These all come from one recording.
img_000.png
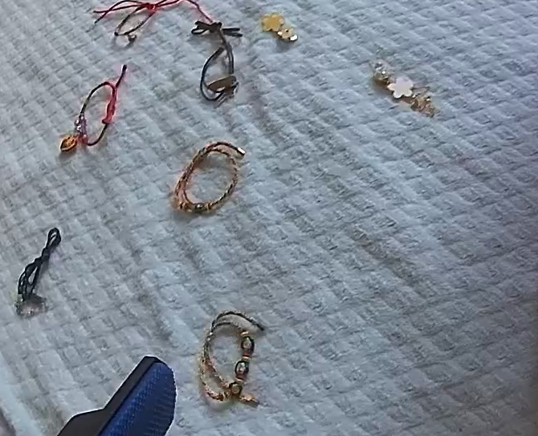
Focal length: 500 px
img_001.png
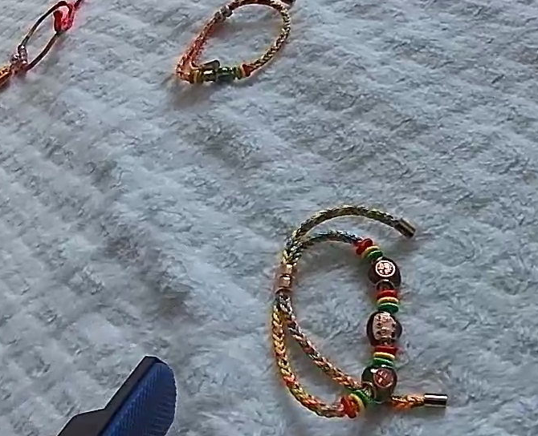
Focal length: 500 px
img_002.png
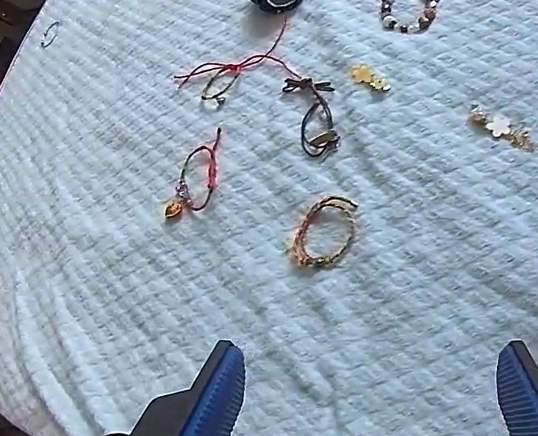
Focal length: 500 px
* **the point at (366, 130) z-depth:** 414 millimeters
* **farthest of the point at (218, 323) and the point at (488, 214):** the point at (218, 323)
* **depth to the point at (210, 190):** 463 millimeters
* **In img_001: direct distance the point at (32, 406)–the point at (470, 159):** 177 millimeters
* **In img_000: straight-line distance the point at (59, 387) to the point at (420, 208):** 330 millimeters
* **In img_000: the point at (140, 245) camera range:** 395 millimeters
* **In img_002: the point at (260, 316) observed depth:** 409 millimeters
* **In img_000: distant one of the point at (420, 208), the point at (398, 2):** the point at (398, 2)
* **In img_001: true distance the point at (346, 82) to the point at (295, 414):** 124 millimeters
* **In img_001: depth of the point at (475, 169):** 152 millimeters
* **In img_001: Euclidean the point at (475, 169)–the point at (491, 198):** 12 millimeters
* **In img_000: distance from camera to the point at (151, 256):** 390 millimeters
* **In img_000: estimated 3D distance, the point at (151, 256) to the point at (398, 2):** 299 millimeters
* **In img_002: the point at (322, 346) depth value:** 375 millimeters
